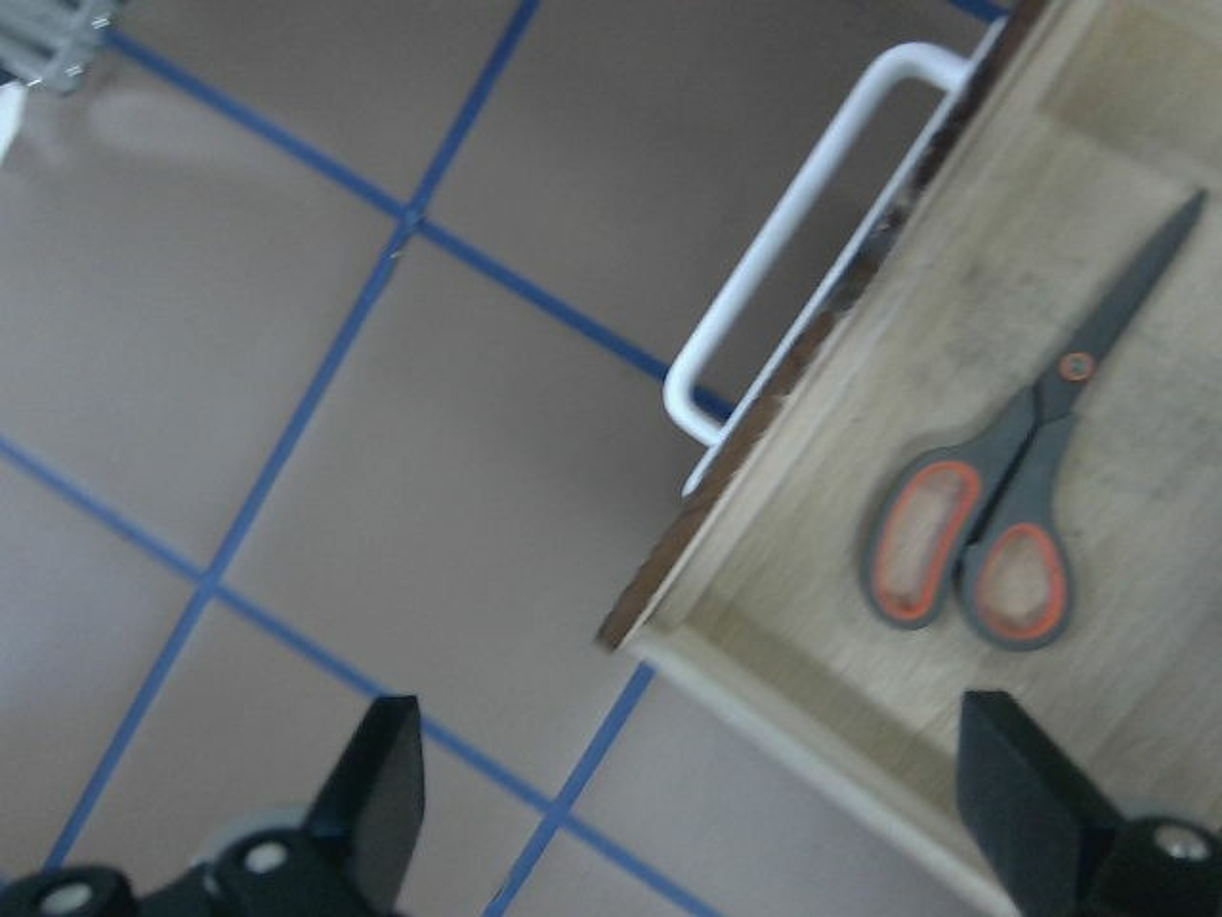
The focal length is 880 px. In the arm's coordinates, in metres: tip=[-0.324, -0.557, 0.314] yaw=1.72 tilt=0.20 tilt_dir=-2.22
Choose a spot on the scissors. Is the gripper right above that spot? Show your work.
Scissors: at (965, 516)
Spot straight below the gripper: (717, 616)
Gap right in the picture ~ 0.097 m
Gap up in the picture ~ 0.041 m
Picture right, in the arm's axes = (cos(yaw), sin(yaw)) = (cos(1.72), sin(1.72)) = (-0.149, 0.989)
Picture up, in the arm's axes = (-sin(yaw), cos(yaw)) = (-0.989, -0.149)
Move = gap right * picture right + gap up * picture up = 0.097 * (-0.149, 0.989) + 0.041 * (-0.989, -0.149) = (-0.055, 0.090) m
Target = tip + move = (-0.324, -0.557) + (-0.055, 0.090) = (-0.379, -0.467) m
Distance to move = sqrt((-0.055)**2 + 0.090**2) = 0.105 m
Lined up (within 0.02 m)? 0.105 >= 0.02, so no
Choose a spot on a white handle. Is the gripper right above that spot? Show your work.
White handle: at (930, 65)
Spot straight below the gripper: (717, 616)
Gap right in the picture ~ 0.081 m
Gap up in the picture ~ 0.202 m
Picture right, in the arm's axes = (cos(yaw), sin(yaw)) = (cos(1.72), sin(1.72)) = (-0.149, 0.989)
Picture up, in the arm's axes = (-sin(yaw), cos(yaw)) = (-0.989, -0.149)
Move = gap right * picture right + gap up * picture up = 0.081 * (-0.149, 0.989) + 0.202 * (-0.989, -0.149) = (-0.212, 0.050) m
Target = tip + move = (-0.324, -0.557) + (-0.212, 0.050) = (-0.536, -0.507) m
Distance to move = sqrt((-0.212)**2 + 0.050**2) = 0.218 m
Lined up (within 0.02 m)? 0.218 >= 0.02, so no
